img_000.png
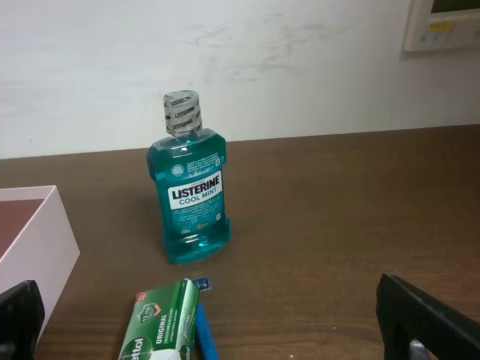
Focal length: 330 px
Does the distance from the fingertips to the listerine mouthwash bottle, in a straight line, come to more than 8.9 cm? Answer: Yes.
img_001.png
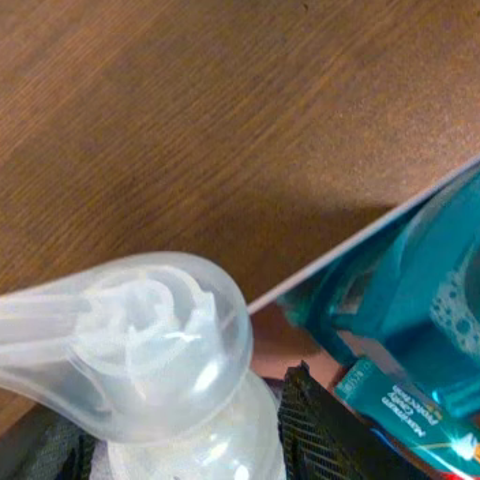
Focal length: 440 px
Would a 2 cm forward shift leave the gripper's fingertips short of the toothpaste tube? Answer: Yes.
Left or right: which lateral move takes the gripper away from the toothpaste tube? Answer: Left.
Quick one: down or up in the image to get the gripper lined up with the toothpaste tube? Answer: Down.
